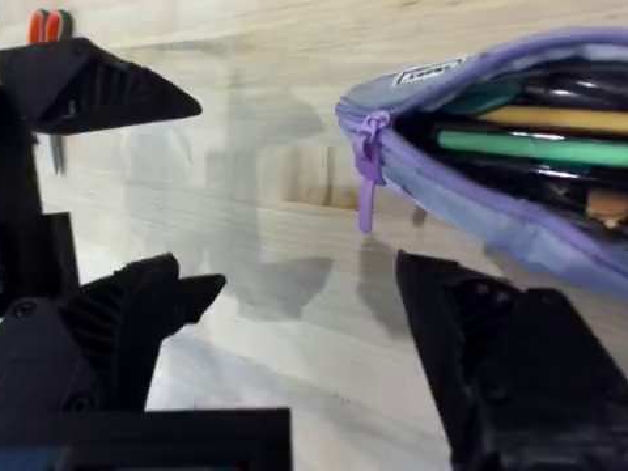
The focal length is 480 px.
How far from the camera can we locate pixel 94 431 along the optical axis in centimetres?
9.5

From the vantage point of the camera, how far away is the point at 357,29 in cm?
35.0

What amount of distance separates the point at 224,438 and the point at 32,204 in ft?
0.741

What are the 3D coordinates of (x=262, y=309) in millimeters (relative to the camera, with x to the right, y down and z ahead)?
(-43, 61, 396)

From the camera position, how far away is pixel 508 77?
0.249 metres

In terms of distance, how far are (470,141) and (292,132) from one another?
0.159 m

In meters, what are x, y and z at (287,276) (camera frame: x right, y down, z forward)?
(-0.022, 0.033, 0.383)

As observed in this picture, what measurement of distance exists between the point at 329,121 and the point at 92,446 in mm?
305

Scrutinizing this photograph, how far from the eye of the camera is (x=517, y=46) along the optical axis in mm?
194

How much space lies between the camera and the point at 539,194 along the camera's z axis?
0.849ft

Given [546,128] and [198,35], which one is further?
[198,35]

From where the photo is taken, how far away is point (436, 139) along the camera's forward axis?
275mm

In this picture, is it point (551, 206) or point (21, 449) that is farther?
point (551, 206)

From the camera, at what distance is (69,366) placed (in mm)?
115

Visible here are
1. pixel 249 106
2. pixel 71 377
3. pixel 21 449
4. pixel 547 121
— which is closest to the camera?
pixel 21 449

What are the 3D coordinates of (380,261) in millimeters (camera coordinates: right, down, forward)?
(46, 18, 341)

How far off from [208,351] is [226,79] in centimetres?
24.5

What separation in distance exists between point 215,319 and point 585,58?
33.5 centimetres

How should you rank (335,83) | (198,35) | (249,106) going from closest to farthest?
(335,83) → (249,106) → (198,35)

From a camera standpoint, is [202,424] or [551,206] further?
[551,206]

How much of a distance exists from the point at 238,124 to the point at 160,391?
27.0 cm

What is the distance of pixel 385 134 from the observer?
0.769 feet

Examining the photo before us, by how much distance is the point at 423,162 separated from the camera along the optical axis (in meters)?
0.224
